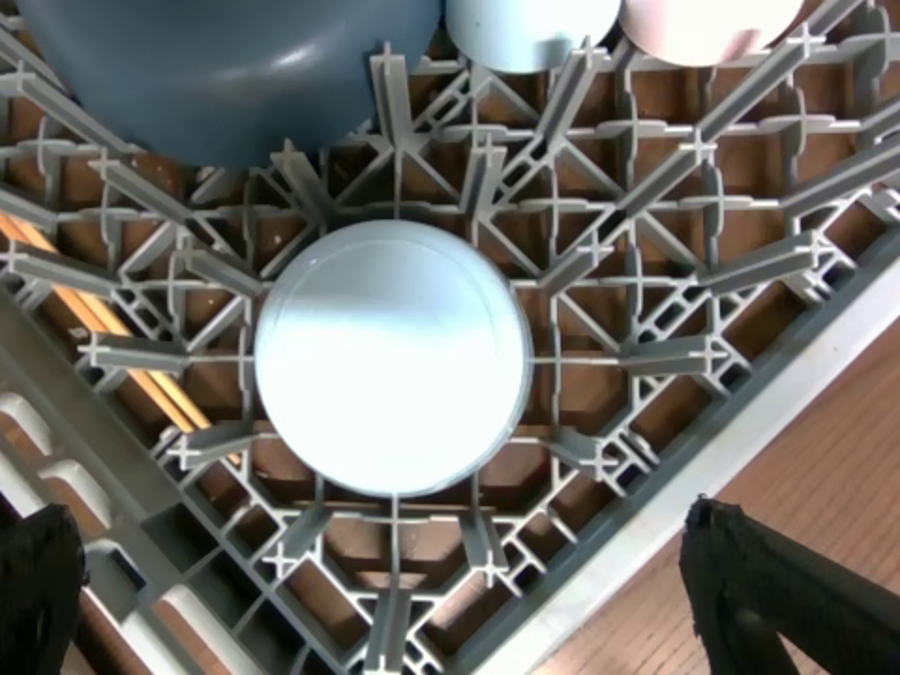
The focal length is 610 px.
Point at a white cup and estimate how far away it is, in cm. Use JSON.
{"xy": [518, 36], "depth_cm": 24.8}
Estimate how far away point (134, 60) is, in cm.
22.5
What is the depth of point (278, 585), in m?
0.297
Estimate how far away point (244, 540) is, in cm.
30.4
